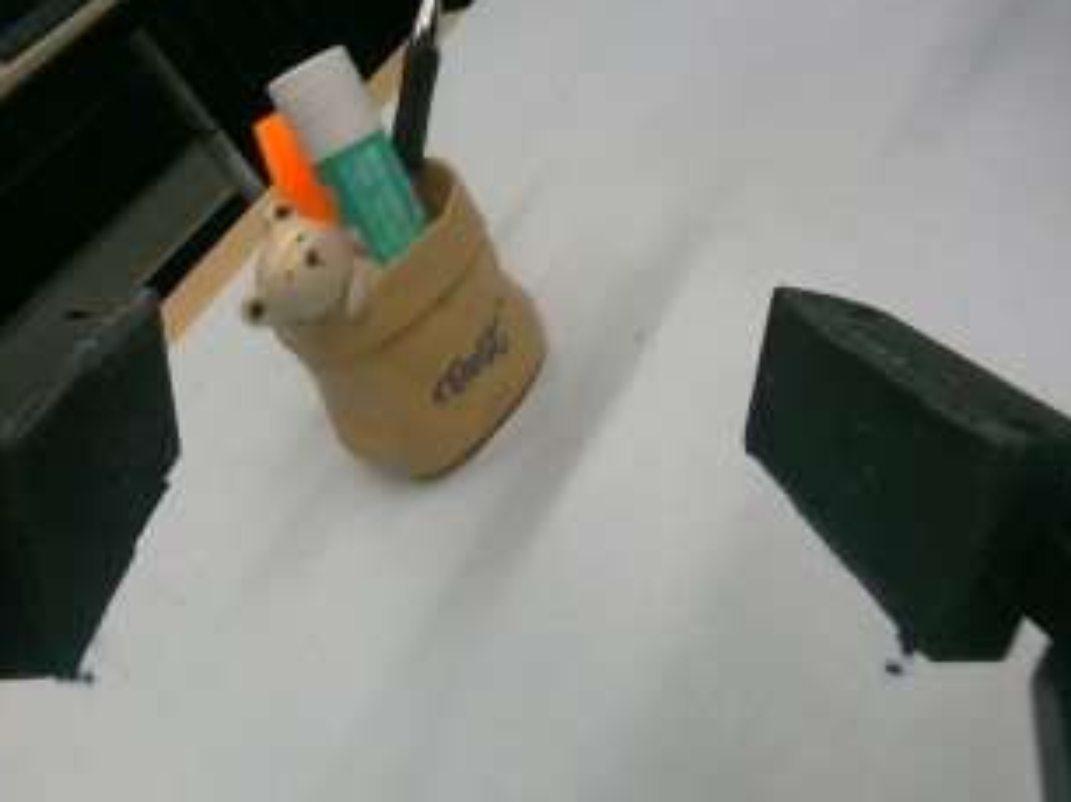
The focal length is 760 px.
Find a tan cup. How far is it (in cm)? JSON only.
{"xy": [421, 365], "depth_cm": 23.4}
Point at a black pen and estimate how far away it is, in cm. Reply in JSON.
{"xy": [421, 57], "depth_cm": 23.5}
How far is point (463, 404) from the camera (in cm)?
24.8
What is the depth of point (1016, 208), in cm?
22.4
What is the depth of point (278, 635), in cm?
25.2
